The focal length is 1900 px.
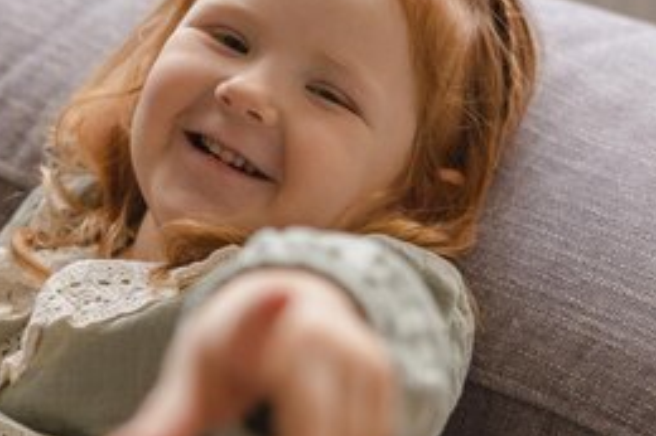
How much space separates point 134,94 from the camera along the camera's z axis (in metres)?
1.21

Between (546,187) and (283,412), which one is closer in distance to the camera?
(283,412)

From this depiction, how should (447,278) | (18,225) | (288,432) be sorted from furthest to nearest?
(18,225) → (447,278) → (288,432)

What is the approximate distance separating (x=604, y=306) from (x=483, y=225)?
0.09 m

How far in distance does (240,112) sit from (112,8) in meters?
0.34

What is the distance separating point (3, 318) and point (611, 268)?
36cm

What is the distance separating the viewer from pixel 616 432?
1.06m

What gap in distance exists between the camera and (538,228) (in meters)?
1.14

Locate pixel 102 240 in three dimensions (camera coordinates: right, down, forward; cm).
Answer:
(-14, 1, 119)

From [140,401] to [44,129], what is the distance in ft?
0.99

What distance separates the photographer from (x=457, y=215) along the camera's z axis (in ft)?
3.78

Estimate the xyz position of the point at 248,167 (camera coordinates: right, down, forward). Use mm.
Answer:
(-46, -29, 1099)

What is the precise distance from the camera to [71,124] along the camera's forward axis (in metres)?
1.22

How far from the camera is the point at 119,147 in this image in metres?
1.22

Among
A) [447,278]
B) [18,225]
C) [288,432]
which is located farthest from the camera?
[18,225]

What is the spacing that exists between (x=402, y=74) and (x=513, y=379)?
19cm

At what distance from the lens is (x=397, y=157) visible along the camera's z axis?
44.3 inches

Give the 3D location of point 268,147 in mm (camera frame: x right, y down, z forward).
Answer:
(-34, -40, 1082)

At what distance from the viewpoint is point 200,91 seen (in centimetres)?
110

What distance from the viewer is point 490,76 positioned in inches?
46.0

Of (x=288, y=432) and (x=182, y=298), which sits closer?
(x=288, y=432)

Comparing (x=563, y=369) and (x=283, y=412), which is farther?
(x=563, y=369)

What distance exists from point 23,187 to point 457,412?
364 mm
